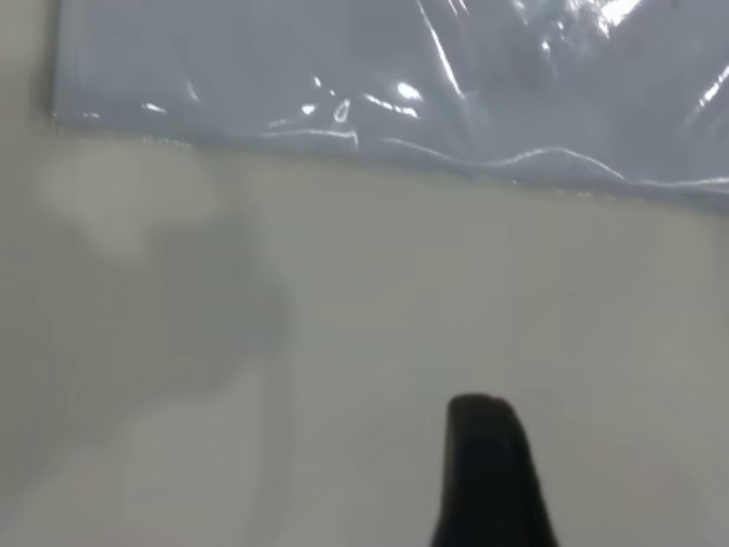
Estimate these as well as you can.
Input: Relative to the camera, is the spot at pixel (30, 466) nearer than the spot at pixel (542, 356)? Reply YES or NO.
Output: YES.
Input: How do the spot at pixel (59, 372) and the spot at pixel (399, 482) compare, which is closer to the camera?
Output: spot at pixel (59, 372)
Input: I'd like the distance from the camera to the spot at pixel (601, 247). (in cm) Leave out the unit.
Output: 41.1
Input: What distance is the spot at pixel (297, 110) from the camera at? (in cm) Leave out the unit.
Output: 35.9
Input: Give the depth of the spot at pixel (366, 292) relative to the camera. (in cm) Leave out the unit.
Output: 37.8
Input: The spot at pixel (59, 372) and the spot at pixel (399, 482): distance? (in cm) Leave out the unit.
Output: 13.5
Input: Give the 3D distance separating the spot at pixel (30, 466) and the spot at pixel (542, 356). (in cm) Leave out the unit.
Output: 19.6
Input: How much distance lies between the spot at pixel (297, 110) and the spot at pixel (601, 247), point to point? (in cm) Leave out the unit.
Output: 13.7
